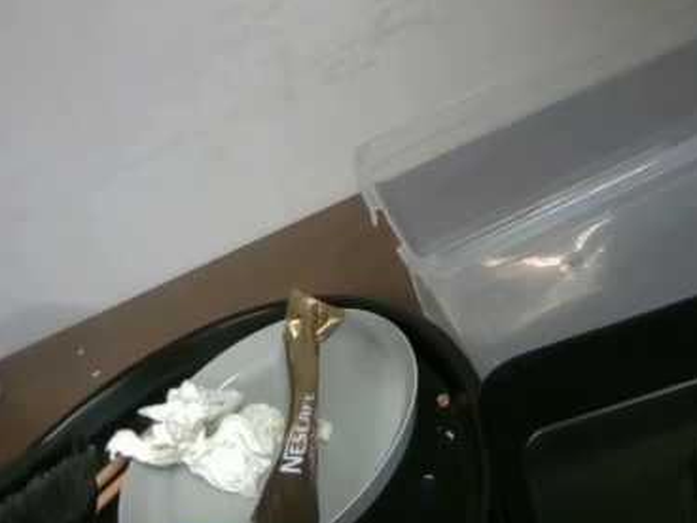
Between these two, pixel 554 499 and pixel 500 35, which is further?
pixel 500 35

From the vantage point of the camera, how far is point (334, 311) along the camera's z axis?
16.07 inches

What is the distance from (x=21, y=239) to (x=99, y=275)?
0.263ft

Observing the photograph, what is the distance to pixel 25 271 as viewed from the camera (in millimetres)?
646

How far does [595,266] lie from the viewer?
0.919 feet

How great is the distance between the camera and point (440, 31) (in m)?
0.58

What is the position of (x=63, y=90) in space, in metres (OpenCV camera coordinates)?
(-0.261, -0.158, 0.574)

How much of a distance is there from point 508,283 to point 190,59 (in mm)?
421

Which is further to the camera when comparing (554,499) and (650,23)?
(650,23)

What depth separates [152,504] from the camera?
358mm

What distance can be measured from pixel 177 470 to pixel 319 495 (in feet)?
0.36

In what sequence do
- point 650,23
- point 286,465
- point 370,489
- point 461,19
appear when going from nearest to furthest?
point 370,489 → point 286,465 → point 650,23 → point 461,19

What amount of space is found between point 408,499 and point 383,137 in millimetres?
226

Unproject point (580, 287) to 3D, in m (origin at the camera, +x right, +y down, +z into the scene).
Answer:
(0.111, 0.012, 0.288)

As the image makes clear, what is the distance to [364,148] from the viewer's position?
403 mm

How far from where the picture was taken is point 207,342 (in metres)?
0.47

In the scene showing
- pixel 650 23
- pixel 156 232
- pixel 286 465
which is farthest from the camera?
pixel 156 232

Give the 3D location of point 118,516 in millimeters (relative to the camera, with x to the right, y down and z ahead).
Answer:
(-126, 140, 350)

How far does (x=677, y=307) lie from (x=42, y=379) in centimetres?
54.7

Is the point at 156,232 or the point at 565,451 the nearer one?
the point at 565,451

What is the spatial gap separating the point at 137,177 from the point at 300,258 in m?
0.19

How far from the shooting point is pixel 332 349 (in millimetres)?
403

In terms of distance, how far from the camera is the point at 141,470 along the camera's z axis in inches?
14.96
